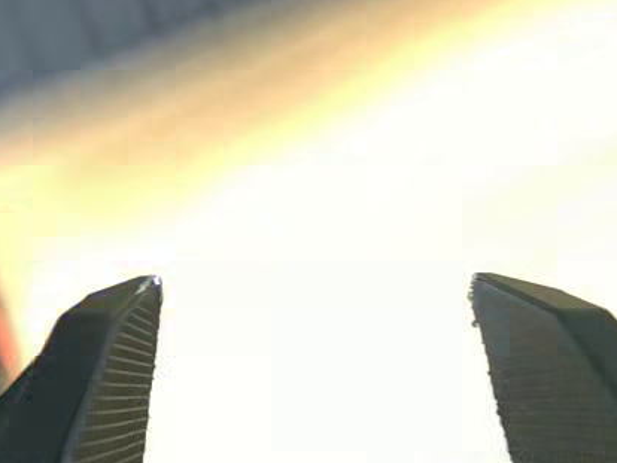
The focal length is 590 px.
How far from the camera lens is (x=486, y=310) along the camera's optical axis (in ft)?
0.328

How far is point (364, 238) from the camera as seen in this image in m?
0.202

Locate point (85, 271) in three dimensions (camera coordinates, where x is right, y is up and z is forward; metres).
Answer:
(-0.080, -0.015, 0.207)

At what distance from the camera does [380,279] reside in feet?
0.636

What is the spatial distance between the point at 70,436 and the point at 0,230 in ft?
0.613

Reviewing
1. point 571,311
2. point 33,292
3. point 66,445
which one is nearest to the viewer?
point 66,445

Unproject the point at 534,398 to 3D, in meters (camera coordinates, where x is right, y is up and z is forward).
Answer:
(0.031, -0.023, 0.082)

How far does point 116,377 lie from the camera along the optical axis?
73mm

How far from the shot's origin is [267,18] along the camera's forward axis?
0.836 feet

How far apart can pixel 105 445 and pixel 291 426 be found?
0.111 meters

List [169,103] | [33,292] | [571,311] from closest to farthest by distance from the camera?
[571,311], [33,292], [169,103]

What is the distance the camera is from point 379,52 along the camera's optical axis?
0.785 feet

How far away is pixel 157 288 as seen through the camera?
99 mm

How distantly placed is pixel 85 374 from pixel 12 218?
0.180m

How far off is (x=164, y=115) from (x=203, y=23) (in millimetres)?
48

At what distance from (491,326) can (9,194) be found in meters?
0.201

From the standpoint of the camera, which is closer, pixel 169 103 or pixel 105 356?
pixel 105 356

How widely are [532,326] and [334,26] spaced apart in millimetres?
193

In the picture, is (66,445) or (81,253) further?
(81,253)

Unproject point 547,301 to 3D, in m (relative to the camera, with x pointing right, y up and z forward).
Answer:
(0.033, -0.010, 0.084)

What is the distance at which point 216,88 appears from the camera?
241 millimetres

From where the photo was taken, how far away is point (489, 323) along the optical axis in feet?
0.325

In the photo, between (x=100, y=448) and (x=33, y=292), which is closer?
(x=100, y=448)
